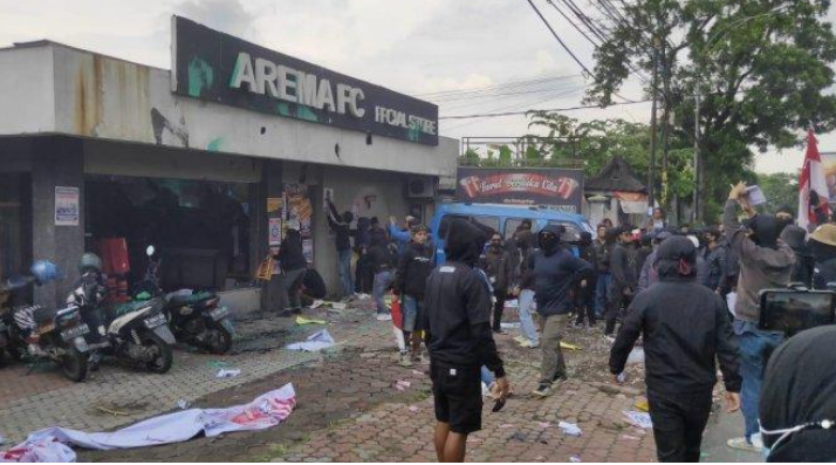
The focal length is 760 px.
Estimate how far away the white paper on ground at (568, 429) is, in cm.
683.4
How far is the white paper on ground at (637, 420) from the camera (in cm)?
720.5
